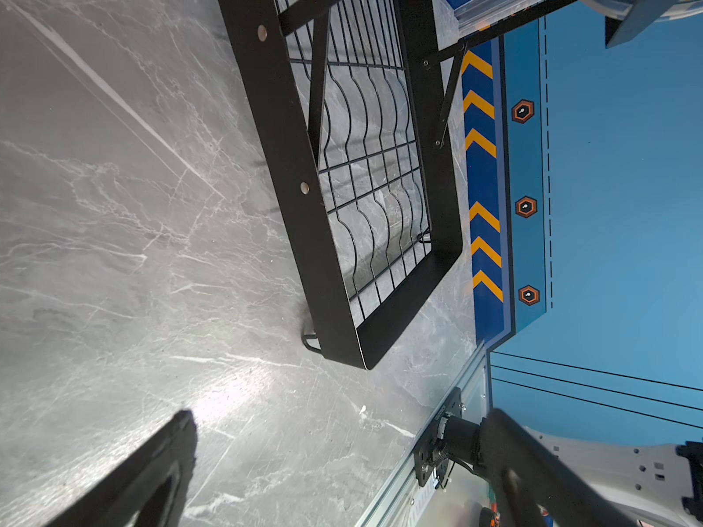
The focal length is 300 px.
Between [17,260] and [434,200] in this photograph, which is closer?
[17,260]

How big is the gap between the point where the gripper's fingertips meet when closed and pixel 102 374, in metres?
0.164

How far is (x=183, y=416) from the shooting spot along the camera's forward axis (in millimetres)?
88

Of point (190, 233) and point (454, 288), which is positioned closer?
point (190, 233)

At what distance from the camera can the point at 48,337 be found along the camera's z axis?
153mm

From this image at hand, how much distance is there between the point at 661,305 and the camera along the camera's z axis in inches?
23.28

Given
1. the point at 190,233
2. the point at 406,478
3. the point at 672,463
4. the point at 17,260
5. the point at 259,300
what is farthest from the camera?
the point at 406,478

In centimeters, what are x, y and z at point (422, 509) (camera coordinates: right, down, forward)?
(12.0, 39.5, 51.8)

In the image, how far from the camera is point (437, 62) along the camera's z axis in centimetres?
37.9

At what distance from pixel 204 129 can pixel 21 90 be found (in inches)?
3.70

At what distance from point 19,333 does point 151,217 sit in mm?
85

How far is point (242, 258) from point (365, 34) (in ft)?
1.032

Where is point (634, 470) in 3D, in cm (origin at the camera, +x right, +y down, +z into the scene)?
(31.0, 21.2, 33.9)

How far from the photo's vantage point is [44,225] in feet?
0.494

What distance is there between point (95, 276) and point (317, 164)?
0.149 metres

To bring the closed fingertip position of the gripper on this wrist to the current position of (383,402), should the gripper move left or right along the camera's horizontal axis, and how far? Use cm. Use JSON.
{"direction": "right", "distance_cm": 4.8}

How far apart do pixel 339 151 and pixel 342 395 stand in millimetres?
264

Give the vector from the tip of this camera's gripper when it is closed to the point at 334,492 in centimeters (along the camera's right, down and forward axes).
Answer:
(-1.6, 19.3, 24.4)

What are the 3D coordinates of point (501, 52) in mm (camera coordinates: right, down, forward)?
(332, -439, 663)

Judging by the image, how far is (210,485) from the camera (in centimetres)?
22.4

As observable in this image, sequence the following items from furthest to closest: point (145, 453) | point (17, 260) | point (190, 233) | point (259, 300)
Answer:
1. point (259, 300)
2. point (190, 233)
3. point (17, 260)
4. point (145, 453)

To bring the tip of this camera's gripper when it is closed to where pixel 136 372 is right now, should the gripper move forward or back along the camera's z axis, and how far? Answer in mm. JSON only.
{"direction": "forward", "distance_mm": 90}

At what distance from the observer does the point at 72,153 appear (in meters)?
0.159

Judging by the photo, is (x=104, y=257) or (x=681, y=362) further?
(x=681, y=362)

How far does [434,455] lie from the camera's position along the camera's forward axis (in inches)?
20.43

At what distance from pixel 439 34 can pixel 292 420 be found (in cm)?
65.4

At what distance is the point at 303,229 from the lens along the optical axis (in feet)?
0.761
